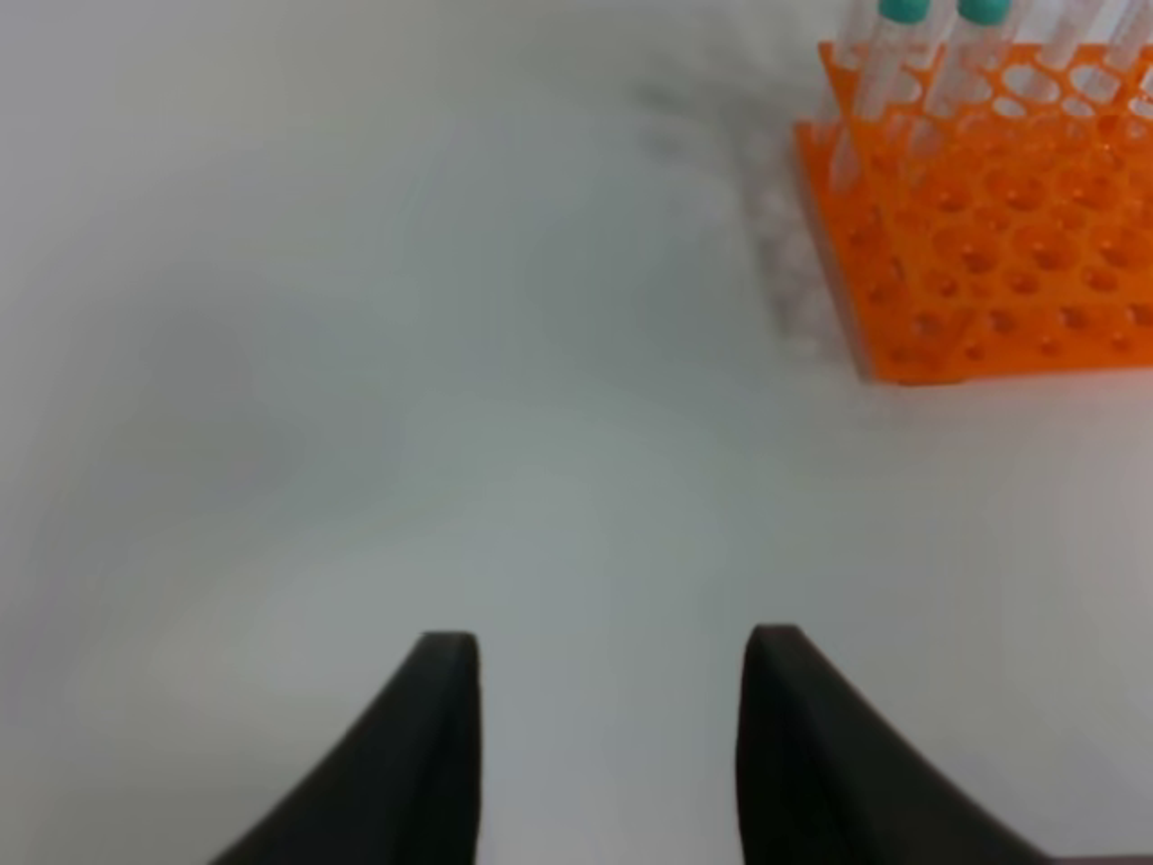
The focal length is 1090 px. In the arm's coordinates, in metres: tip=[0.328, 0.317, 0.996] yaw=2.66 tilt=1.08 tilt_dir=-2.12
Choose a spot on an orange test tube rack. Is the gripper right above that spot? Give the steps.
Orange test tube rack: at (980, 235)
Going straight down, the gripper lands: below the picture
Error right in the picture ≈ 0.200 m
Error up in the picture ≈ 0.325 m
Picture right, in the arm's axes = (cos(yaw), sin(yaw)) = (cos(2.66), sin(2.66)) = (-0.886, 0.463)
Picture up, in the arm's axes = (-sin(yaw), cos(yaw)) = (-0.463, -0.886)
Move = error right × picture right + error up × picture up = 0.200 × (-0.886, 0.463) + 0.325 × (-0.463, -0.886) = (-0.328, -0.195) m
New position = tip + move = (0.328, 0.317) + (-0.328, -0.195) = (0.000, 0.122) m
Length of the move = √((-0.328)² + (-0.195)²) = 0.382 m
Lined up (within 0.02 m)? 0.382 ≥ 0.02, so no
